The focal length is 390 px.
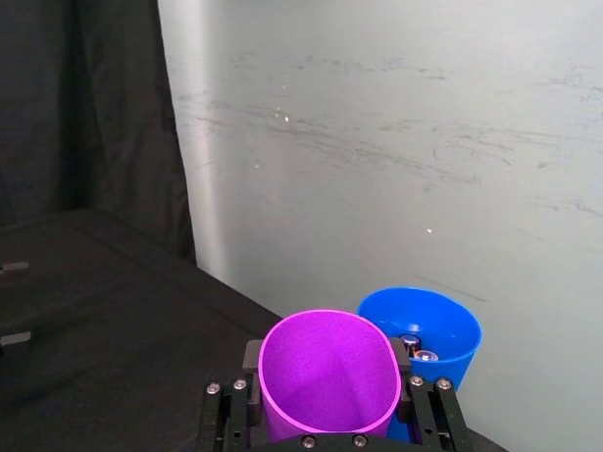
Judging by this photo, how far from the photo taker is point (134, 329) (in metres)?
0.446

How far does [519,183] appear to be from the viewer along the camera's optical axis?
529mm

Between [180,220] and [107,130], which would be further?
[180,220]

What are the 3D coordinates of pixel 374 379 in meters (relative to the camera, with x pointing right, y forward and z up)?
(0.030, 0.159, -0.064)

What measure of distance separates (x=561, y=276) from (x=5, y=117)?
0.906 m

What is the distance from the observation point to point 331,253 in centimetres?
79.2

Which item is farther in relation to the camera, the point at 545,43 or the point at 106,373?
the point at 545,43

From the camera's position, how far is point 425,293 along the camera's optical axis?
0.748ft

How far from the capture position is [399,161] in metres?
0.634

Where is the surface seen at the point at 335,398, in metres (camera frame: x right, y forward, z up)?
(0.015, 0.171, -0.077)

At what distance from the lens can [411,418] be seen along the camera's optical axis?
0.139 meters

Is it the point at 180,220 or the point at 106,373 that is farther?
the point at 180,220

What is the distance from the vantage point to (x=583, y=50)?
0.446 meters

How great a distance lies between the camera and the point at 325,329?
0.165 meters

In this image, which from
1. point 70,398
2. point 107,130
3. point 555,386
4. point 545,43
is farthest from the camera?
point 107,130

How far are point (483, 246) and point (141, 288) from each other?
503mm

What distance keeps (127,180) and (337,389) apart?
0.809m

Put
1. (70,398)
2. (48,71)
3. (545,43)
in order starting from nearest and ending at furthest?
(70,398), (545,43), (48,71)

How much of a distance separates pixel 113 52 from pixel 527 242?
804 mm

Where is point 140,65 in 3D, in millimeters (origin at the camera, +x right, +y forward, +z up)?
(-330, 783, 330)

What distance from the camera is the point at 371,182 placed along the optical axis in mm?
681

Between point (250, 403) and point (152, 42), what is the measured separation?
0.824m

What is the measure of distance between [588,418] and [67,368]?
27.45 inches
